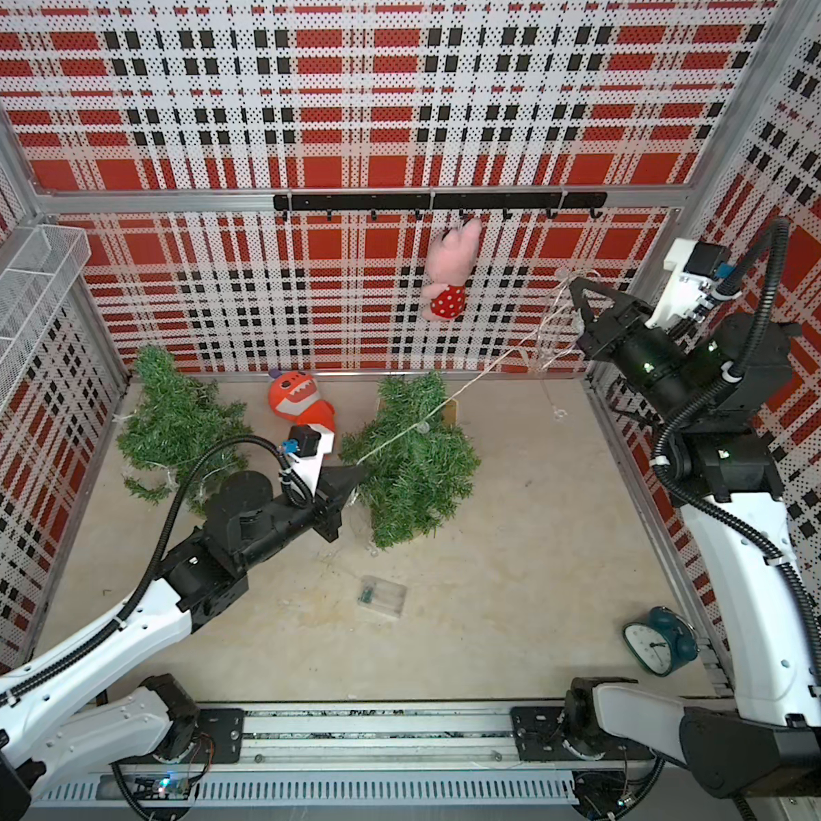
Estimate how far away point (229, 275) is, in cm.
106.9
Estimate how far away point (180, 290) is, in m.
1.09
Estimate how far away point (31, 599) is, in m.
0.92
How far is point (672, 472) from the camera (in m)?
0.47
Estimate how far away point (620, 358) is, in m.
0.54
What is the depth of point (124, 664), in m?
0.47
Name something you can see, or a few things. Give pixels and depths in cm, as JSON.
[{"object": "white wire mesh basket", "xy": [46, 272], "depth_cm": 81.6}, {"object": "black hook rail", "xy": [417, 204], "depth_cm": 90.7}]
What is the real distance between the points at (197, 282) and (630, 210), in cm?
87.5
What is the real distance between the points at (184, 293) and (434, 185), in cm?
56.8
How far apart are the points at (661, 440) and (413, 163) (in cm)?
65.4
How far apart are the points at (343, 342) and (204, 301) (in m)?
0.34
